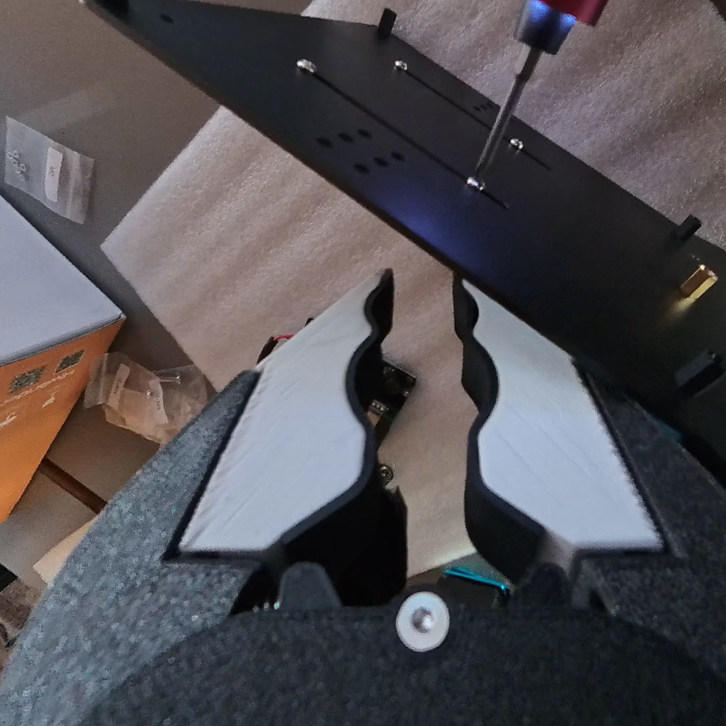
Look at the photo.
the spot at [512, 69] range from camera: 17.3cm.
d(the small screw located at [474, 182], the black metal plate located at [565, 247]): 2.8cm.
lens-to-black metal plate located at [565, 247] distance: 10.8cm.
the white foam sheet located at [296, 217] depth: 24.2cm.
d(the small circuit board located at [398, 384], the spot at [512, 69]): 15.9cm.
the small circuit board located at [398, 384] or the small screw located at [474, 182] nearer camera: The small screw.
